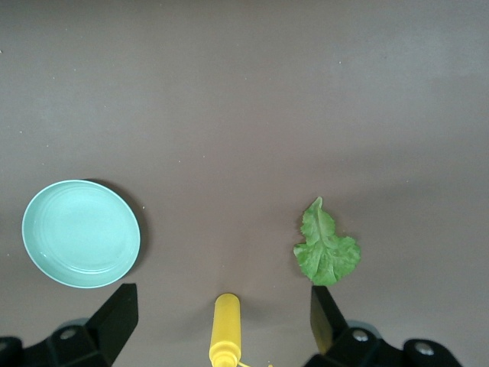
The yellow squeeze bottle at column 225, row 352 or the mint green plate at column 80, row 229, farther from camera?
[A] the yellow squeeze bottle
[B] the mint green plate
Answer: [B]
